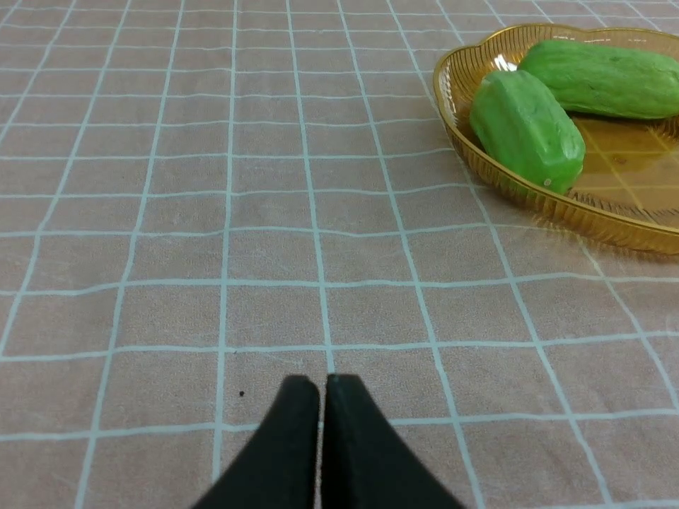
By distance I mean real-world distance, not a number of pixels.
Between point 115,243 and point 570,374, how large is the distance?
0.740 ft

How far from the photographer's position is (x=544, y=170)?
13.32 inches

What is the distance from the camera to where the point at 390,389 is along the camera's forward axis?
10.61 inches

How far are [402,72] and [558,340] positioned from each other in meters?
0.267

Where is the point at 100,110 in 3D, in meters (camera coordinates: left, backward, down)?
(0.157, -0.416, -0.095)

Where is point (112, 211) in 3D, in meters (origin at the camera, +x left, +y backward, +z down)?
(0.123, -0.341, -0.024)

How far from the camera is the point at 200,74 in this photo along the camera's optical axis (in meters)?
0.463

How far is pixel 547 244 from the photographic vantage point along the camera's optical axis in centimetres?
34.5

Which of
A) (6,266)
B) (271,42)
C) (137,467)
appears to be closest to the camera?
(137,467)

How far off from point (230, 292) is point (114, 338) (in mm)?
57

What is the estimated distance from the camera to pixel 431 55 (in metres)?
0.515

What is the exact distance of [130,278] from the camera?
11.97 inches

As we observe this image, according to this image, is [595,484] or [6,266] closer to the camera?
[595,484]

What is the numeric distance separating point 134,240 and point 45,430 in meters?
0.113

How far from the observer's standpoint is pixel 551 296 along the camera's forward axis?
0.317 meters

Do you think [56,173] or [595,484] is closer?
[595,484]

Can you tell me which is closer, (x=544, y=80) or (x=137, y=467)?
(x=137, y=467)

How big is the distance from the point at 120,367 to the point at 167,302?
4.1 cm

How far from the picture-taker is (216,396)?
259mm

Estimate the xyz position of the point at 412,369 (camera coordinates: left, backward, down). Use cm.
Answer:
(-3.2, -27.8, 5.0)

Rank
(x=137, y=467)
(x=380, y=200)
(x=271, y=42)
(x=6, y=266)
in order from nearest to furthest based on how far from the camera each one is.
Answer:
(x=137, y=467), (x=6, y=266), (x=380, y=200), (x=271, y=42)

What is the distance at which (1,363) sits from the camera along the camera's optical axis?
0.858ft

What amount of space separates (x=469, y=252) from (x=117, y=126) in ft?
0.765
